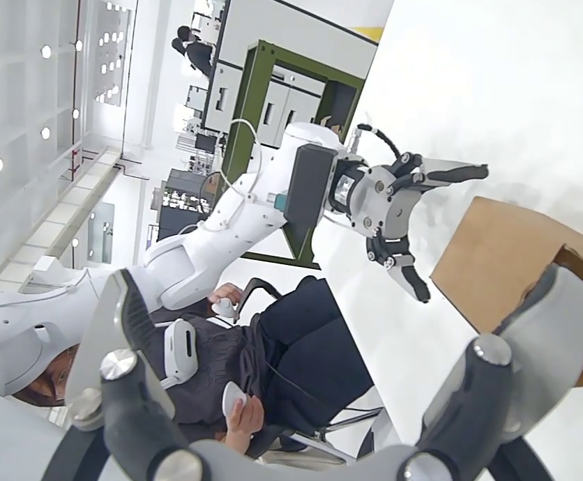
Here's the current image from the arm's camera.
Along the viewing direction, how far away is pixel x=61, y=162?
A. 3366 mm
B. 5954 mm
B
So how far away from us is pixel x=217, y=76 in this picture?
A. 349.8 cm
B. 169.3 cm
B
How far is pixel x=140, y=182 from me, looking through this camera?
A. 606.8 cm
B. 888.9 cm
A
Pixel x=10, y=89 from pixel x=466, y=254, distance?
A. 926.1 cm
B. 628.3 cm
B
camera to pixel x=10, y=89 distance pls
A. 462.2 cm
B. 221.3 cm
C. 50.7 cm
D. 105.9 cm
A
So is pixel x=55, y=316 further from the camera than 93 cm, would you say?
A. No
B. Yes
A
